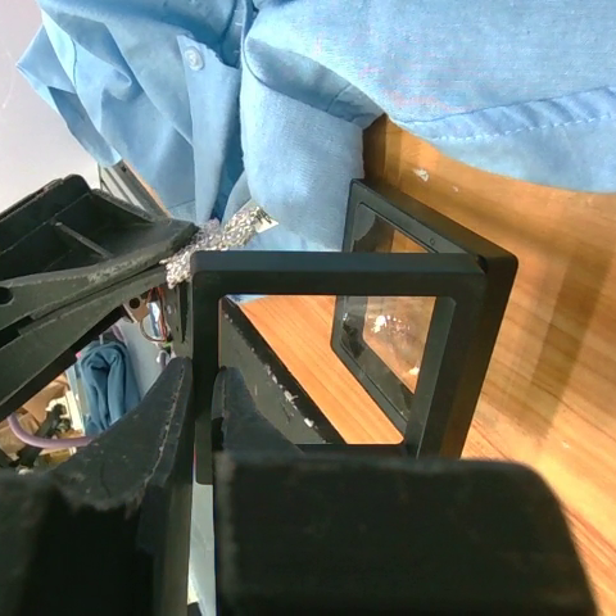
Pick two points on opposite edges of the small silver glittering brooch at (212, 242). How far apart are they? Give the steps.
Actual size ≈ 4.4 cm
Edge pixels: (167, 271), (264, 210)
Size in the image = √((264 − 167)² + (271 − 210)²) = 115 px
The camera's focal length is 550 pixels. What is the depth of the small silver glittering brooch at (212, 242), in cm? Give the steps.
Depth = focal length × actual size ÷ size in the image = 550 × 4.4 ÷ 115 = 21.0 cm
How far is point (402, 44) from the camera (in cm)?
13.3
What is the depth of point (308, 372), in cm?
28.5
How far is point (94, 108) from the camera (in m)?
0.338
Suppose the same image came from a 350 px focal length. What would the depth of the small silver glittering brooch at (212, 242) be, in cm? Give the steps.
Depth = focal length × actual size ÷ size in the image = 350 × 4.4 ÷ 115 = 13.4 cm
